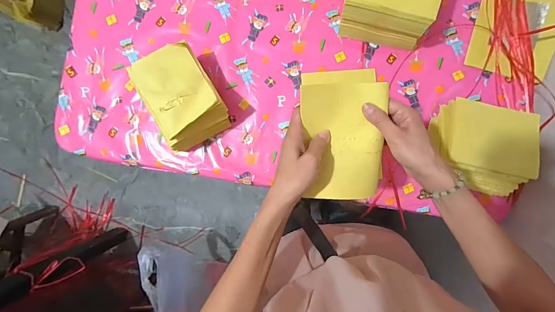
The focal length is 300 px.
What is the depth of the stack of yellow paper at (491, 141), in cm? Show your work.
Endpoints: (428, 131), (539, 131)
Real span ≈ 21.3 cm
Span in pixels = 539 − 428 = 111 px
Distance from the camera = focal length × real span / span in pixels = 300 × 21.3 / 111 = 57.6 cm
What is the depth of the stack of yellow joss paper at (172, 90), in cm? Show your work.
Endpoints: (153, 51), (206, 141)
Real span ≈ 20.4 cm
Span in pixels = √((206 − 153)² + (141 − 51)²) = 104 px
Distance from the camera = focal length × real span / span in pixels = 300 × 20.4 / 104 = 58.8 cm
